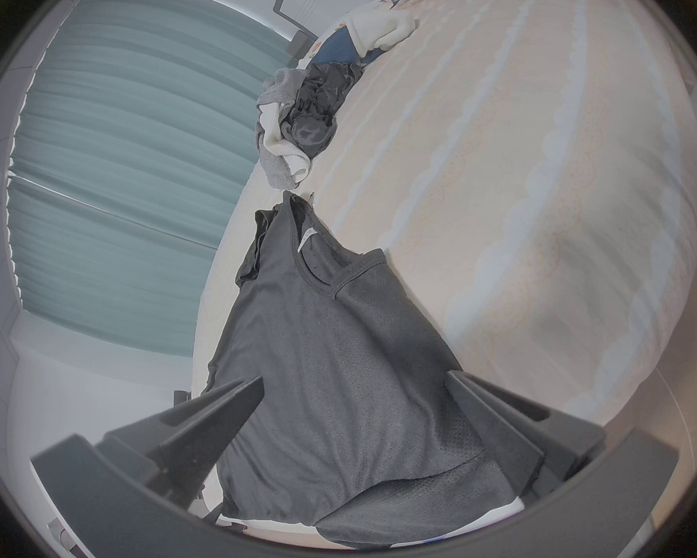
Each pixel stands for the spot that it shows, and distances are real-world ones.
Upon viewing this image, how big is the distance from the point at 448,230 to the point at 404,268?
3.8cm

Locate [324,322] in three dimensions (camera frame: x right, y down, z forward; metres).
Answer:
(-0.020, 0.037, 0.167)

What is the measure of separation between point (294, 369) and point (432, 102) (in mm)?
298

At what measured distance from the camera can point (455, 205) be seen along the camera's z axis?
0.377ft

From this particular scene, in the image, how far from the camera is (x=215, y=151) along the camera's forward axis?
112.5 centimetres

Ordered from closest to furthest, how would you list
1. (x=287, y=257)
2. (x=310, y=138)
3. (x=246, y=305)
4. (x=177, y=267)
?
(x=287, y=257)
(x=310, y=138)
(x=246, y=305)
(x=177, y=267)

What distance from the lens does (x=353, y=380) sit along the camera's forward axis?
0.420 feet

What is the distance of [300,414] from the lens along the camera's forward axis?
162mm

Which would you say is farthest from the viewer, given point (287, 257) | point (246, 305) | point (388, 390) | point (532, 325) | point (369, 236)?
point (246, 305)

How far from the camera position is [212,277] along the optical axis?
102.2 cm

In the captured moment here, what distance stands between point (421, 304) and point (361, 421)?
0.281ft

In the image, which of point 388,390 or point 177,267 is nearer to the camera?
point 388,390

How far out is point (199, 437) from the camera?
4.5cm

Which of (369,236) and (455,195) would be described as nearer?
(455,195)

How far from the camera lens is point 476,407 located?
0.199 feet

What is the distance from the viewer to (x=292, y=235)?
0.828ft

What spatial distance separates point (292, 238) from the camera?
256 millimetres

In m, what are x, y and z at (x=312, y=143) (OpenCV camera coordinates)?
(-0.060, -0.222, 0.290)

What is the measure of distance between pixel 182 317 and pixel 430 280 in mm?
2487

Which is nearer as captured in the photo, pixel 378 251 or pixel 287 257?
pixel 378 251

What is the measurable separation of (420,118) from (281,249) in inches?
9.31

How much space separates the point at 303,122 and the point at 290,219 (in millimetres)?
184

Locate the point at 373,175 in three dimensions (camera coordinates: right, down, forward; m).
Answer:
(0.025, -0.102, 0.184)
